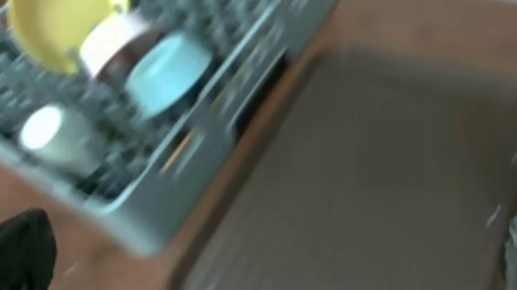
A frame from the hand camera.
How far is the brown tray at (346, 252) from the end effector fingertips? A rough figure will do. -> About 39 centimeters.
